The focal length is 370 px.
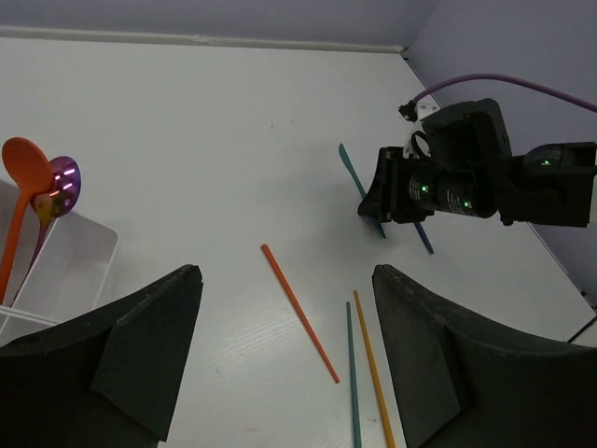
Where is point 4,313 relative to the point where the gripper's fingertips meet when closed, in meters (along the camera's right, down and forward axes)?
(-0.199, 0.042, 0.100)

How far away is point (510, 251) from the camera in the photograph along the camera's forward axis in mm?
660

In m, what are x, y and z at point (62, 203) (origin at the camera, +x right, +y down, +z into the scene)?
(-0.197, -0.021, 0.298)

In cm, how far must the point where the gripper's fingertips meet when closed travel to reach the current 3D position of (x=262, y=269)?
30.7

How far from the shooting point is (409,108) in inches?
17.91

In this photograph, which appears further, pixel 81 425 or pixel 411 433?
pixel 411 433

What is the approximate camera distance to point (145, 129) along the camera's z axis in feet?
1.607

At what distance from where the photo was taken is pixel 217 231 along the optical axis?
17.90 inches

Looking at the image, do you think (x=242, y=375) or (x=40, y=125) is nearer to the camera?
(x=242, y=375)

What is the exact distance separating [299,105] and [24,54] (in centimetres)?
39.7

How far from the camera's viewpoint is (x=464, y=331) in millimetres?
76

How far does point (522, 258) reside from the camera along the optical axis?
2.178ft

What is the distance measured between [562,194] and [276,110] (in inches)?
17.01

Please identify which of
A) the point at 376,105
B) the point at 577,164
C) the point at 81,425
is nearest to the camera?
the point at 81,425

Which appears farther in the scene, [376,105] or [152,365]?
[376,105]

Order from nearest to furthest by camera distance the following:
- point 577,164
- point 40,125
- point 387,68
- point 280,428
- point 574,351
point 574,351 → point 577,164 → point 280,428 → point 40,125 → point 387,68

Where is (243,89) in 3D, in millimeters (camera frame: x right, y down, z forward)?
(-96, -234, 607)

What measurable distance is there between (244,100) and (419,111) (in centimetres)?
28.7

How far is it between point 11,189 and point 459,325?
33.6 cm

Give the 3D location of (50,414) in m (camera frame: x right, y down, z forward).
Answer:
(-0.044, 0.032, 0.063)

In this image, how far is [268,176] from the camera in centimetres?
53.0

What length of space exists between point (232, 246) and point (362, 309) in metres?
0.187

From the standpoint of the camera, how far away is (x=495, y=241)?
25.89 inches

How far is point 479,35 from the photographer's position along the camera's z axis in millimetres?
784

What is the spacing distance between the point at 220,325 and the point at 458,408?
356 millimetres

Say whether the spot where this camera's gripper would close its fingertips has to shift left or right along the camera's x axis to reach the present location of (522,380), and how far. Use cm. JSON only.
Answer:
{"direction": "right", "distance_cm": 3.7}

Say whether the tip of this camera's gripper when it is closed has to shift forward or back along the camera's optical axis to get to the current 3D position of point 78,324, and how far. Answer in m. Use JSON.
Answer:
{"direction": "back", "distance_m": 0.064}
